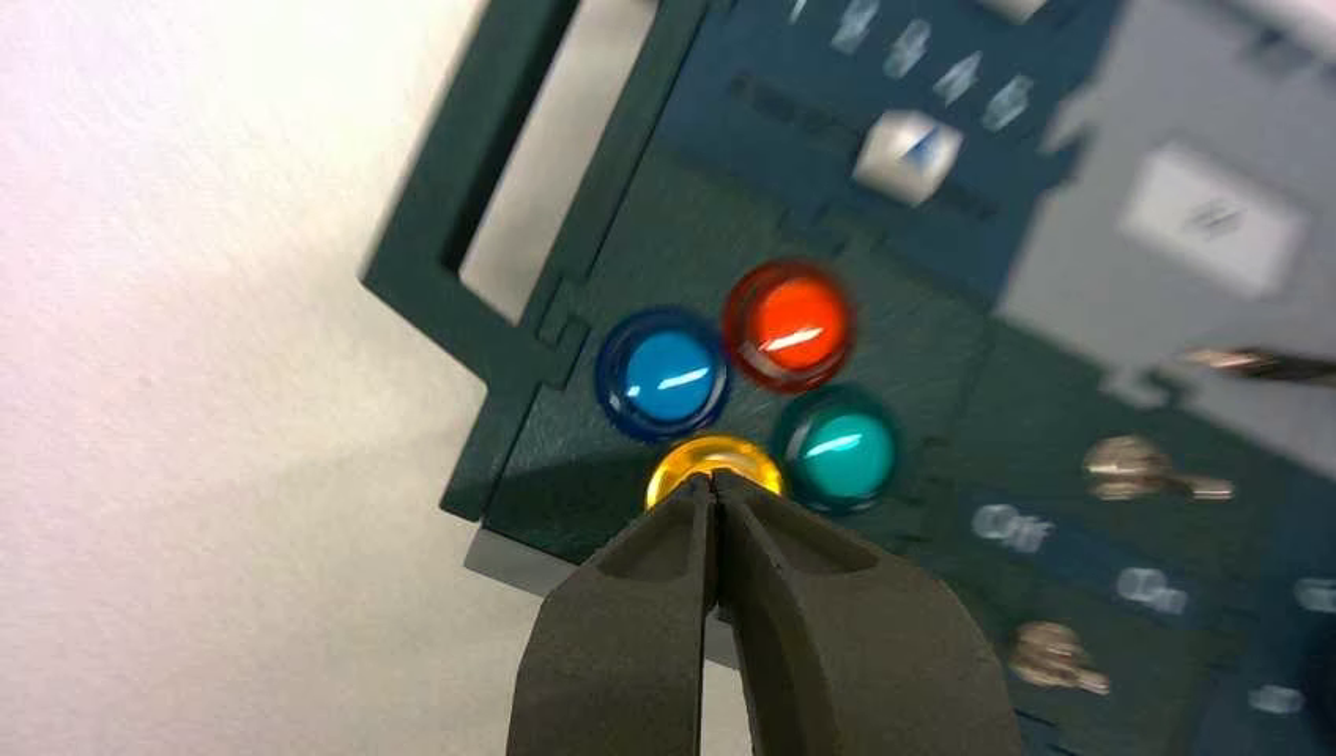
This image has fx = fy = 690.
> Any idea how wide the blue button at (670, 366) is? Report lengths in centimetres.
2.1
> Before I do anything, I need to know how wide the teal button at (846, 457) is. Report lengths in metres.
0.024
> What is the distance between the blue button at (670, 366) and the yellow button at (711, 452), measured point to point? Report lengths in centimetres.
2.4
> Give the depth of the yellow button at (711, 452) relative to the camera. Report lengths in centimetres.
16.4
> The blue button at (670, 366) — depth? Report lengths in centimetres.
15.9
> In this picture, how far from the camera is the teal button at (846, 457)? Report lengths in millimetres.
164
